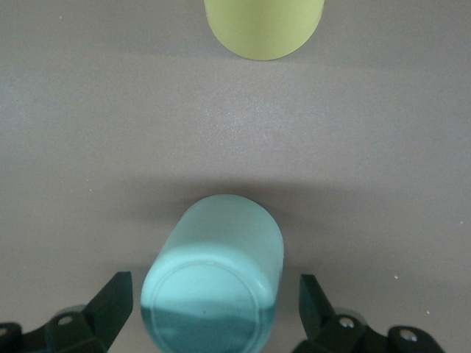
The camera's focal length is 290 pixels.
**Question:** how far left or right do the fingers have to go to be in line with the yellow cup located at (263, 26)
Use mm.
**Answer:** Roughly 25 millimetres to the right for the yellow cup located at (263, 26).

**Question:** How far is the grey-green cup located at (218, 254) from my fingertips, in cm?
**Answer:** 6.1 centimetres in a straight line.

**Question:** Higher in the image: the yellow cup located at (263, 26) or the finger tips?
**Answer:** In the image, the yellow cup located at (263, 26) appears higher than the finger tips.

